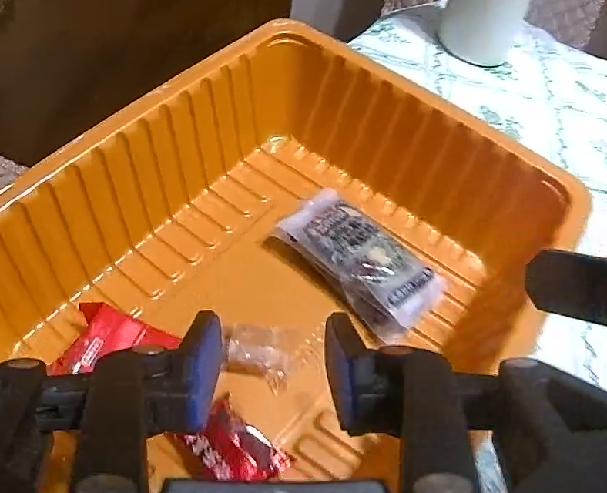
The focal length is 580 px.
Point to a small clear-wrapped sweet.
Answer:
(260, 349)

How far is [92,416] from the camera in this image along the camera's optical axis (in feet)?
0.257

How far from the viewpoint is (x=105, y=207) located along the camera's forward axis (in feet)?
0.864

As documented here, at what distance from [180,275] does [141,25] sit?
63.28 inches

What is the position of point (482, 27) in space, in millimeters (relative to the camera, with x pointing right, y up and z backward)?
(147, 174, -425)

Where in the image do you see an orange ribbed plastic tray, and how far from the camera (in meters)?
[106, 199], 0.262 meters

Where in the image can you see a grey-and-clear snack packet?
(357, 264)

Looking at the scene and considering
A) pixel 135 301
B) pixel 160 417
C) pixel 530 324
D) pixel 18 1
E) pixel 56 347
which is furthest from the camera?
pixel 18 1

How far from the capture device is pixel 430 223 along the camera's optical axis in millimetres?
331

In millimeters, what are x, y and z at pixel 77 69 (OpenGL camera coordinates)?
(-643, 494, -1488)

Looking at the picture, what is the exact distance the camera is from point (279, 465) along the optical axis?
0.221m

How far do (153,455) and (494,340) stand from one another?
0.150 m

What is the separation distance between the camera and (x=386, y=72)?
1.020 ft

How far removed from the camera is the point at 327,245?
0.284m

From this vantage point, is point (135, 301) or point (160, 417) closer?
point (160, 417)

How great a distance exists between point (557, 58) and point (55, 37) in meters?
1.562

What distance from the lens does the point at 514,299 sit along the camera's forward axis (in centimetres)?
24.9

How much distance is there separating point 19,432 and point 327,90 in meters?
0.287

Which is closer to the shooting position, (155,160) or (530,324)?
(530,324)

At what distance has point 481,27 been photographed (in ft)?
1.393
